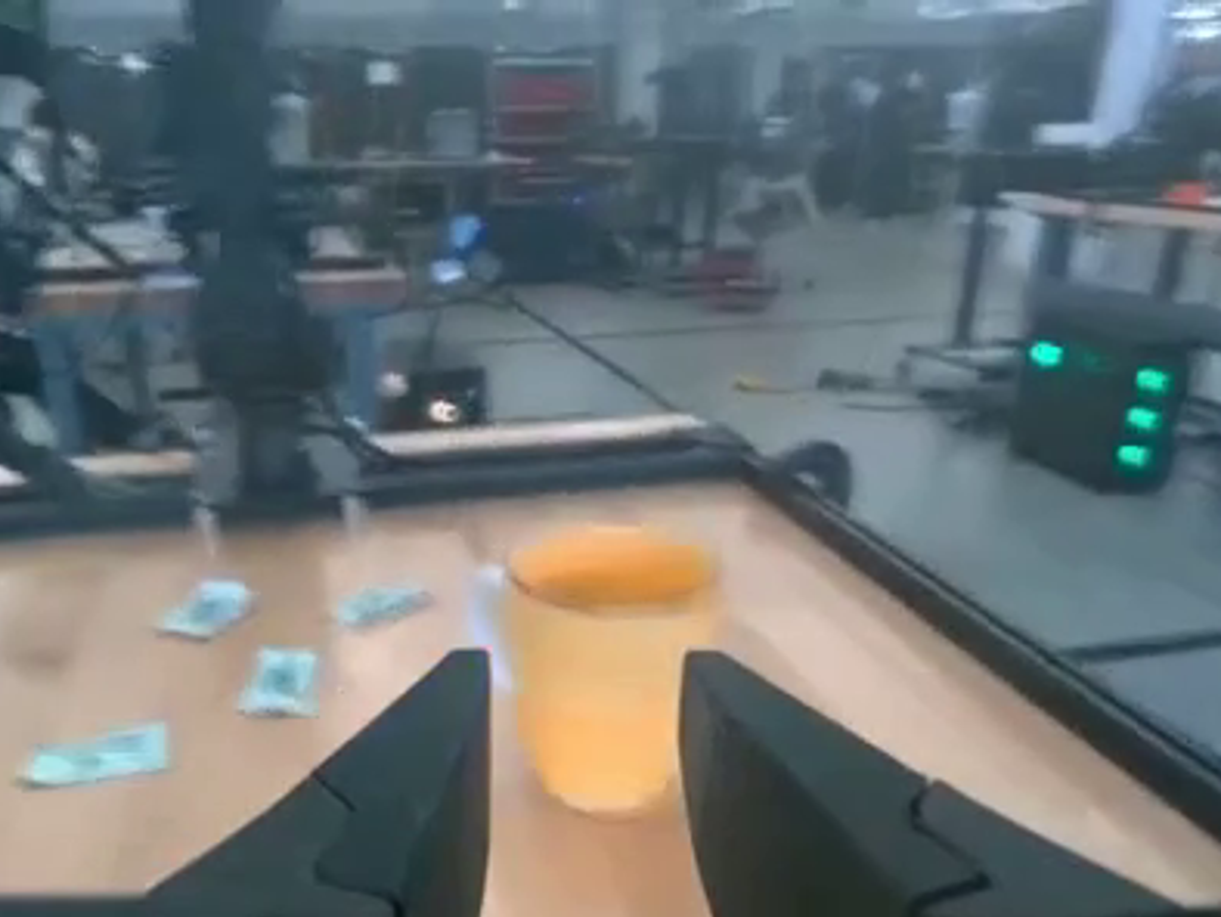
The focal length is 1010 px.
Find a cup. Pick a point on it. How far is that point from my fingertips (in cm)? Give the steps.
Where the fingertips would meet: at (591, 728), depth ≈ 10.9 cm
Cup: at (599, 680), depth ≈ 38.3 cm
Forward = object depth - fingertip depth = 38.3 - 10.9 = 27.4 cm
Right of the fingertips ≈ 3.0 cm
Down from the fingertips ≈ 2.8 cm
Distance = √(forward² + right² + down²) = √(27.4² + 3.0² + 2.8²) = 27.7 cm
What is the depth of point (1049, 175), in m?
3.642
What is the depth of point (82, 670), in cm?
54.1
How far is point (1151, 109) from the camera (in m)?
3.344
